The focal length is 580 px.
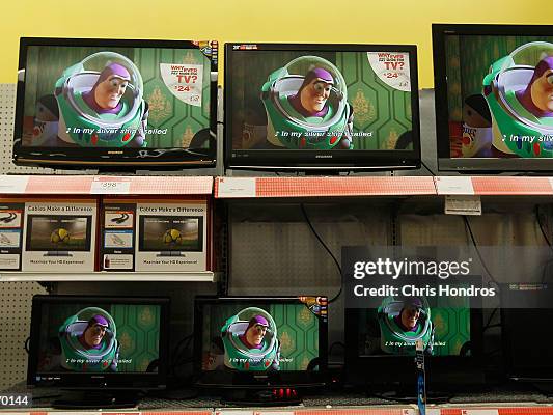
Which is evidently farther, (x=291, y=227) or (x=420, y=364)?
(x=291, y=227)

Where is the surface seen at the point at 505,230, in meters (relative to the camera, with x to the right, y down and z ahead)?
(0.83, 0.09, 2.11)

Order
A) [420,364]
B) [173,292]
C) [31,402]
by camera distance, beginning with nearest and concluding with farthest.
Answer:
[420,364] < [31,402] < [173,292]

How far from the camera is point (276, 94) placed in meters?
1.84

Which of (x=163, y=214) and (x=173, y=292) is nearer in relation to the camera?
(x=163, y=214)

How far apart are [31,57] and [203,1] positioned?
3.39 feet

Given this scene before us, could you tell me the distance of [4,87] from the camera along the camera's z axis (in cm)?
218

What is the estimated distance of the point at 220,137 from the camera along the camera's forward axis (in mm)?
2161

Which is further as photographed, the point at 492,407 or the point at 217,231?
the point at 217,231

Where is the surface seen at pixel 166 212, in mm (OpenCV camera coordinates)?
(-317, 13, 1683)

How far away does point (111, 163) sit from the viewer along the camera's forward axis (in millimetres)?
1807

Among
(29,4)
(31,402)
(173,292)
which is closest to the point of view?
(31,402)

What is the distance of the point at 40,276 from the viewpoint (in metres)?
1.64

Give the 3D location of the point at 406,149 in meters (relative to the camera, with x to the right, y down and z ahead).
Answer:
(0.41, -0.18, 1.83)

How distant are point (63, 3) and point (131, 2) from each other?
0.30m

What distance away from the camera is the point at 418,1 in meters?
2.69

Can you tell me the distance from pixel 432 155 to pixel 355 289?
0.70 metres

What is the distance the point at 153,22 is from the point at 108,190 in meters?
1.28

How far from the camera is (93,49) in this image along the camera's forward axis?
6.14ft

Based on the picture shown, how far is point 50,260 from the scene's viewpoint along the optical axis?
166 cm

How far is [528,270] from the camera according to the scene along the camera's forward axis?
6.80 ft

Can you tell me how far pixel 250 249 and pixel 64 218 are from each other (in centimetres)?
66

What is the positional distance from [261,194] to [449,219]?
2.68ft
